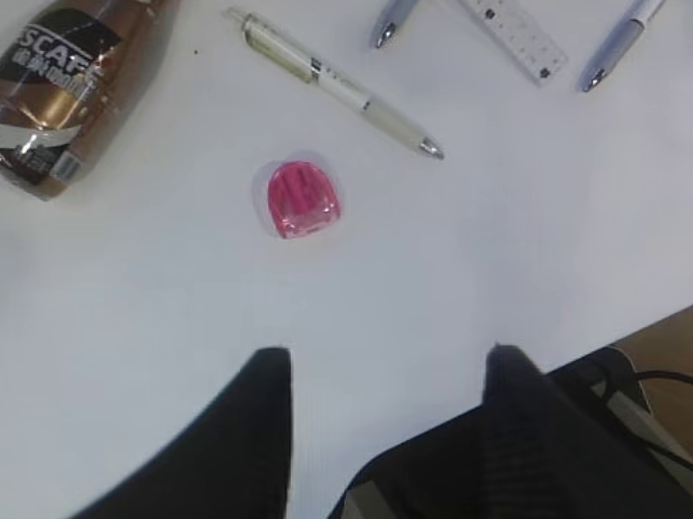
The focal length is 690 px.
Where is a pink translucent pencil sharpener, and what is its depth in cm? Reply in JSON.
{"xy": [305, 205], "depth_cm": 38.4}
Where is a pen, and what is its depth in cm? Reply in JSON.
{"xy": [264, 38], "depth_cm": 39.8}
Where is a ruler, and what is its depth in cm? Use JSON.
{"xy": [498, 11], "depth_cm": 42.7}
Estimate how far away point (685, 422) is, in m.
1.39
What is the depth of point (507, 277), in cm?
41.4
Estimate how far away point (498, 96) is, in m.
0.42
